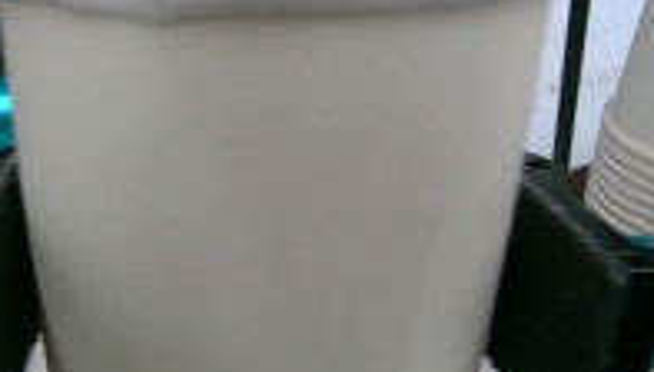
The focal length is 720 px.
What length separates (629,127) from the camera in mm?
263

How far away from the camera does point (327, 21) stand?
0.06m

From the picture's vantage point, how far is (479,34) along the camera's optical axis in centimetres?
7.2

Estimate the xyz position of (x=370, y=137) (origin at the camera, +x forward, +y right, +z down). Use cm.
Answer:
(6.9, 0.4, -0.4)

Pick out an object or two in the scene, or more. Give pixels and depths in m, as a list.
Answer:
- paper cup [270, 300]: 0.073 m

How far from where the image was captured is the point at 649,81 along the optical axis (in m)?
0.25

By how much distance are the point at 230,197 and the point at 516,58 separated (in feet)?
0.11

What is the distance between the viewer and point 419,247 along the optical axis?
78mm

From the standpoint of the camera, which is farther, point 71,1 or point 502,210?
point 502,210

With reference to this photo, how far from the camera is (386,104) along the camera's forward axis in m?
0.07

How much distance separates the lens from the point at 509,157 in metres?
0.09

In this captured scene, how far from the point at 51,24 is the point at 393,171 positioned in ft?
0.12

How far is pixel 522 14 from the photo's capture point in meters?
0.08

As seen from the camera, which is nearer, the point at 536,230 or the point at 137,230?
the point at 137,230

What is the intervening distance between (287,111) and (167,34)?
1.3cm

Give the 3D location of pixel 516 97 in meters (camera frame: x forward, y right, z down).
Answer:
(0.081, 0.019, -0.009)

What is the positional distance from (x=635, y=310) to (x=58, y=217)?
0.06 m

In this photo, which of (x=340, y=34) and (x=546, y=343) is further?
(x=546, y=343)
